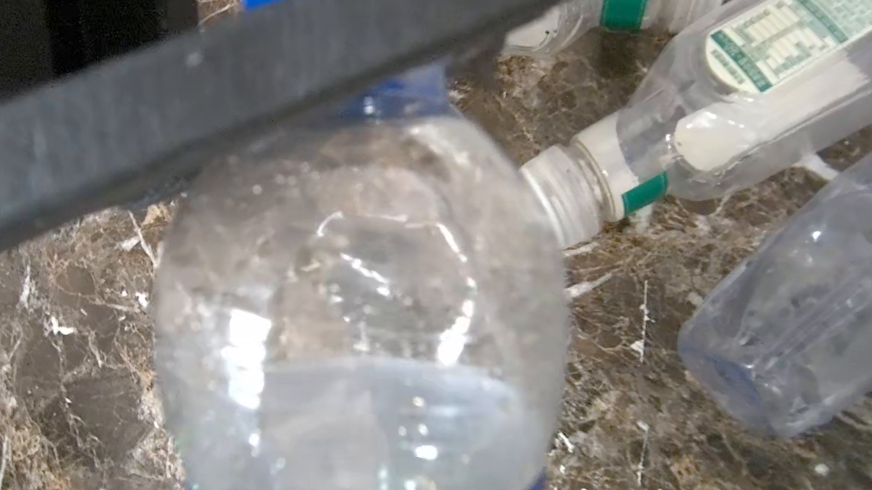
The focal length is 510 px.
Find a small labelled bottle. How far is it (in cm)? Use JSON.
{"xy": [849, 35], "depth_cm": 17.4}
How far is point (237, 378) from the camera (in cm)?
6.4
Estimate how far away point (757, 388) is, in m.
0.170
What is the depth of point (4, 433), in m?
0.333
